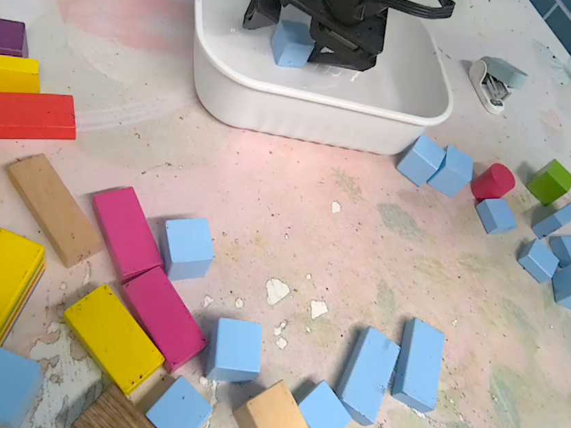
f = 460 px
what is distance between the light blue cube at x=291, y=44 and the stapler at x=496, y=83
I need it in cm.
29.0 cm
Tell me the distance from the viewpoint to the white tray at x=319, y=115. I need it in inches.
15.2 in
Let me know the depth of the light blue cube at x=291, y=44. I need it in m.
0.424 m
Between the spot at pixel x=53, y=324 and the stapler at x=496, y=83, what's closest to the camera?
the spot at pixel x=53, y=324
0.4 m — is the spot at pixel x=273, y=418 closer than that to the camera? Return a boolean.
true
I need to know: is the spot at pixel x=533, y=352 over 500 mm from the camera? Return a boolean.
false
